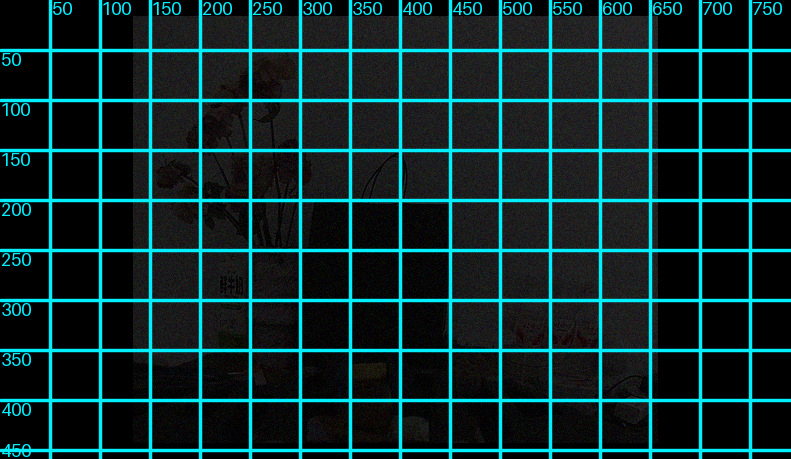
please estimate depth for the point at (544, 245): Depth: 56.3 cm.
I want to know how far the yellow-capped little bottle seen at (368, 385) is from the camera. Maybe 11.8 cm.
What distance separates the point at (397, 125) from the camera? 64.9 cm or so.
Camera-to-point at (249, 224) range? It's roughly 57.3 cm from the lens.
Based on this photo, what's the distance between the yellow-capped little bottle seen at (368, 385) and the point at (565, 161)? Estimated: 61.5 cm.
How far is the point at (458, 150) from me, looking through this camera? Estimated at 61.7 cm.
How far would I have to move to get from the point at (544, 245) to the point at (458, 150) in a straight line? About 25.2 cm.
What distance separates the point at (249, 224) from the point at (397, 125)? Roughly 36.5 cm.
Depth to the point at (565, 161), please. The camera is 56.8 cm from the point at (565, 161).
